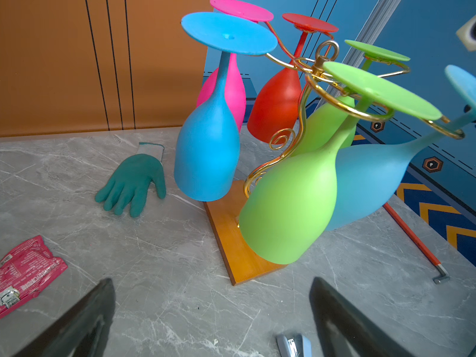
In the camera view, which way is the pink packet from the green glove: left or right?
[1] left
[2] right
=> 1
relative to the pink packet, is the green glove down or up in the photo
[1] up
[2] down
=> 1
Is the pink packet at a smaller or larger distance from the camera than the green glove? Choose closer or farther.
[1] closer
[2] farther
=> 1
